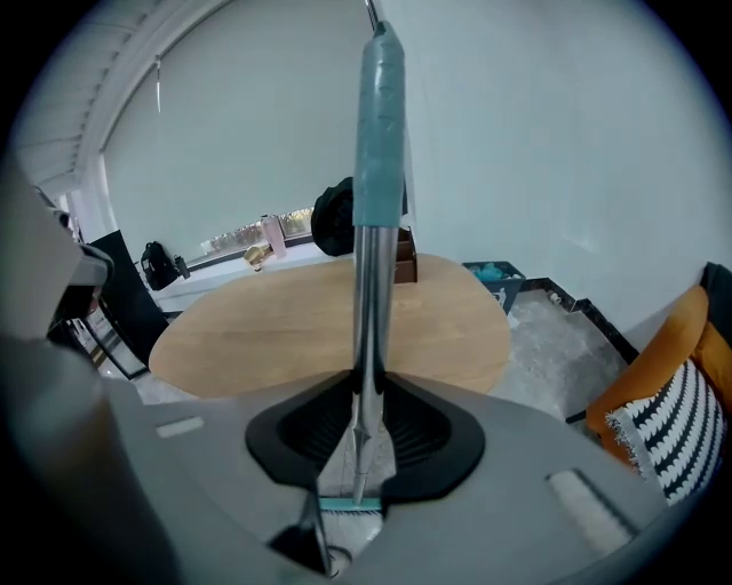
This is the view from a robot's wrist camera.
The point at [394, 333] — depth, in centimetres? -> approximately 28.3 centimetres
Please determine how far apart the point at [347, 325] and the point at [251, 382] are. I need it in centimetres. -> approximately 19.3 centimetres
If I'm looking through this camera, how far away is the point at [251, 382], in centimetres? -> approximately 22.8 centimetres
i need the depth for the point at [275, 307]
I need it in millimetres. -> approximately 407 millimetres
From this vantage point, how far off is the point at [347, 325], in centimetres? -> approximately 31.7 centimetres
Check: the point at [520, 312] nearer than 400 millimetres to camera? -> no
